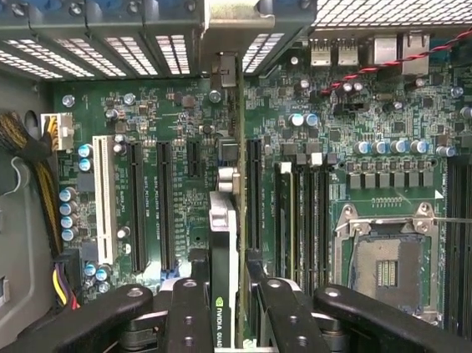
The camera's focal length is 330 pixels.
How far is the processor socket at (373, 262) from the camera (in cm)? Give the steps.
Real span ≈ 7.7 cm
Edges: (333, 263), (438, 261)
Apparent span = √((438 − 333)² + (263 − 261)²) = 105 px
Distance from the camera = focal length × real span / apparent span = 330 × 7.7 / 105 = 24.2 cm
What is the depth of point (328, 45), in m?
0.210
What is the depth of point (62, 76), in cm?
20.8
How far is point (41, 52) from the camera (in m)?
0.150
